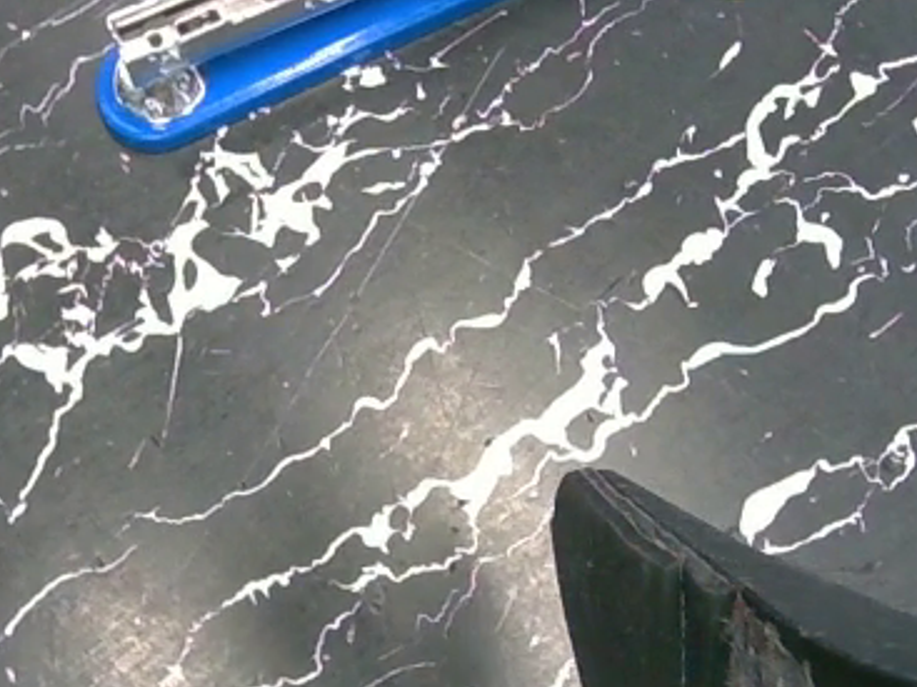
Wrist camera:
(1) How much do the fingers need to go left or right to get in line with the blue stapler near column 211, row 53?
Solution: Left by 2.2 centimetres.
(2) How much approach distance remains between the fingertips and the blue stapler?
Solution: ~16.8 centimetres.
